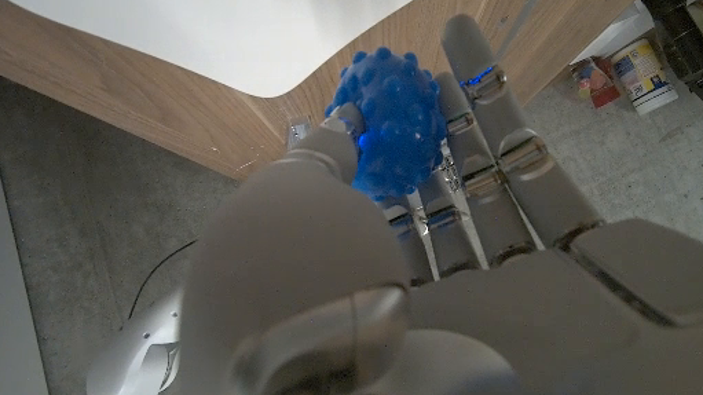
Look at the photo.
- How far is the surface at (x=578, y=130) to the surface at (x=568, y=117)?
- 5.1 centimetres.
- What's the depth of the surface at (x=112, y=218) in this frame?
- 107.8 centimetres.
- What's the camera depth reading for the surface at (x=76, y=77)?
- 23.9 centimetres.
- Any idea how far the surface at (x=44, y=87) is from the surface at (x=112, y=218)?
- 101.5 centimetres.
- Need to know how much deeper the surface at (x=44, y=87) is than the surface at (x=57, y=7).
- 7.2 centimetres.
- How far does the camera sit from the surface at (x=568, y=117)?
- 98.6 centimetres.
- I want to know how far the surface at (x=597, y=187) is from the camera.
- 94.8 centimetres.
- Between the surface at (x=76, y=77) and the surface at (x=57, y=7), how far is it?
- 8.9 centimetres.
